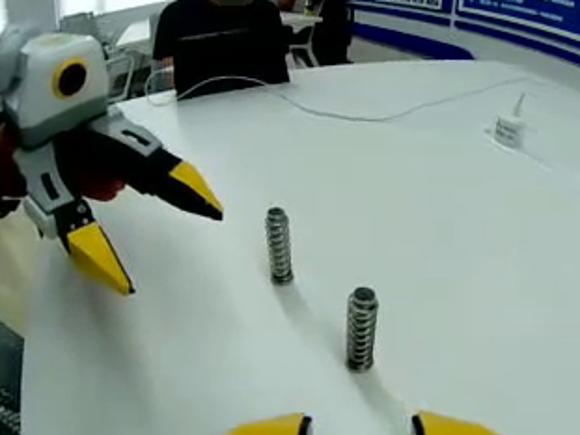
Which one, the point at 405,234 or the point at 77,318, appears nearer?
the point at 77,318

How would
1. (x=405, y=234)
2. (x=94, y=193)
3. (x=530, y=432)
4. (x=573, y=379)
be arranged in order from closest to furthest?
1. (x=530, y=432)
2. (x=573, y=379)
3. (x=94, y=193)
4. (x=405, y=234)

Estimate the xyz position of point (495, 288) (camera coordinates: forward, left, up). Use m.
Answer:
(0.257, -0.150, -0.053)

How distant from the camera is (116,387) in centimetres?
21.0

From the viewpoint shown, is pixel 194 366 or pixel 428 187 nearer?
pixel 194 366

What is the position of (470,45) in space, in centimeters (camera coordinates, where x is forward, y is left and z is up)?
(252.4, -130.4, 131.9)

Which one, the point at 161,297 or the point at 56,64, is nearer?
the point at 56,64

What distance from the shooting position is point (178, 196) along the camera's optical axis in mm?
264

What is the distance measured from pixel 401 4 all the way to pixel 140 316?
366.0 cm

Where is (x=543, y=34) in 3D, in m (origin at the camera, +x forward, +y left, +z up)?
(1.871, -1.511, 1.177)

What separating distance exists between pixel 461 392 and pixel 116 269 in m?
0.209

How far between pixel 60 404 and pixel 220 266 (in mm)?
161

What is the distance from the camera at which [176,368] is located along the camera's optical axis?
0.728ft

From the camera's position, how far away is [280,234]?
0.853 ft

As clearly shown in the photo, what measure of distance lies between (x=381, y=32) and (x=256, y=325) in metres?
3.928

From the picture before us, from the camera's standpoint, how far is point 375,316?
192mm

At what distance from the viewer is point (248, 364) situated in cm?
22.3

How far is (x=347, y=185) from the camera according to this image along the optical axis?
39.7cm

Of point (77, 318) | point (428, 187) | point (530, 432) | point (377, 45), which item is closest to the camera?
point (530, 432)

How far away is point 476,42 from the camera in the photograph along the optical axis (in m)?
2.447

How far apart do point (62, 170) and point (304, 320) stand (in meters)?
0.193

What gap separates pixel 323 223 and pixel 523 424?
0.229 meters

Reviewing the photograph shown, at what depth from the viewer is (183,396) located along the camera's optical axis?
8.09 inches
